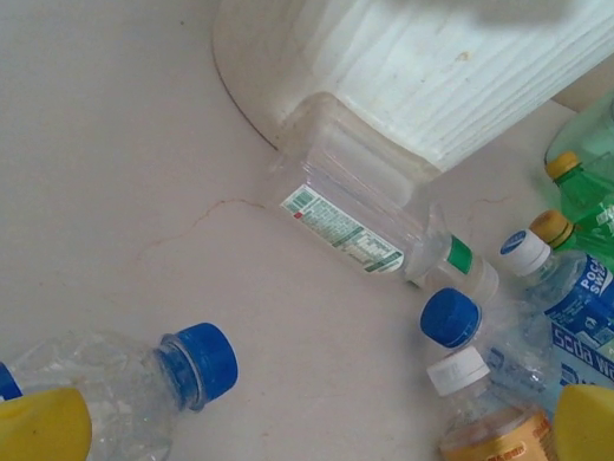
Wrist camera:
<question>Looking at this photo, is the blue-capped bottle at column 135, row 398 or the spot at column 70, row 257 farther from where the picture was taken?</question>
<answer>the spot at column 70, row 257</answer>
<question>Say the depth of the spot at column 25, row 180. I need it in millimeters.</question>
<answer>219 millimeters</answer>
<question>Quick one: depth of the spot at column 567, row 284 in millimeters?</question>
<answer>321 millimeters</answer>
